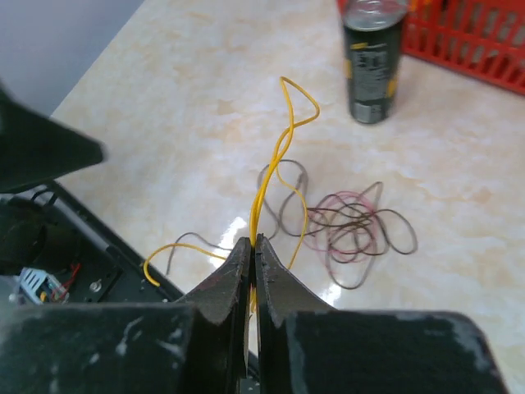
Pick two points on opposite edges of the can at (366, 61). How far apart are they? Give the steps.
Actual size ≈ 5.0 cm
Edges: (345, 61), (399, 61)
Size in pixels = 399 − 345 = 54 px
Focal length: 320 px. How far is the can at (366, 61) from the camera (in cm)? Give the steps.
Distance from the camera = focal length × actual size / size in pixels = 320 × 5.0 / 54 = 29.6 cm
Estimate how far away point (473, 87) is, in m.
0.38
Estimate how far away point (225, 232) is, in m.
0.41
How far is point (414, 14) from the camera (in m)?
0.35
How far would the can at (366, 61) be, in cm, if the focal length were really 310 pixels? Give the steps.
Distance from the camera = focal length × actual size / size in pixels = 310 × 5.0 / 54 = 28.7 cm
